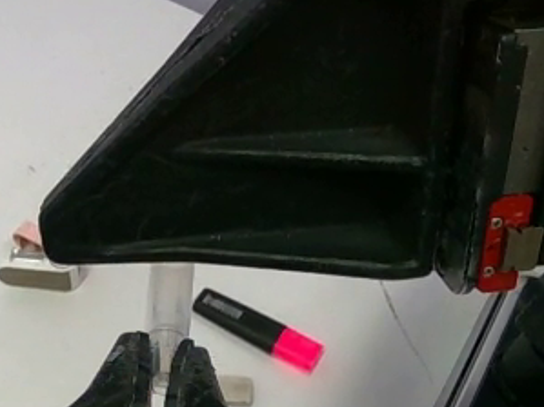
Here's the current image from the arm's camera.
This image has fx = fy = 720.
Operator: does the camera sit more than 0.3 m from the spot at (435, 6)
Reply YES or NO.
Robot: NO
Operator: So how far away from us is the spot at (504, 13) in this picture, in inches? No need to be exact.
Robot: 5 in
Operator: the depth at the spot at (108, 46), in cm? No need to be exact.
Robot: 76 cm
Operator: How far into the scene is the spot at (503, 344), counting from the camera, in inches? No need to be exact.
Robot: 22 in
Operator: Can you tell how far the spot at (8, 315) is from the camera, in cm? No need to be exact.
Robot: 54 cm
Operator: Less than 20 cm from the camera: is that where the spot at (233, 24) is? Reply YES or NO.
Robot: YES
